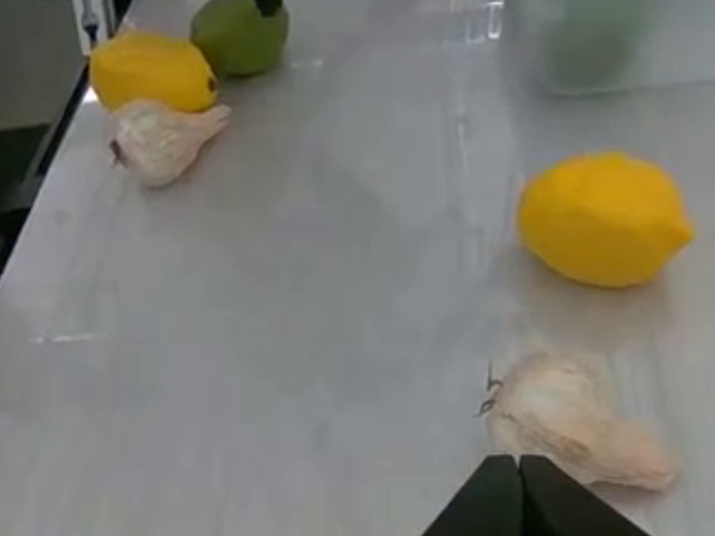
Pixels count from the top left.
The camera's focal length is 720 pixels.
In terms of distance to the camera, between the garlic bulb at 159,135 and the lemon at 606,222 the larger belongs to the garlic bulb.
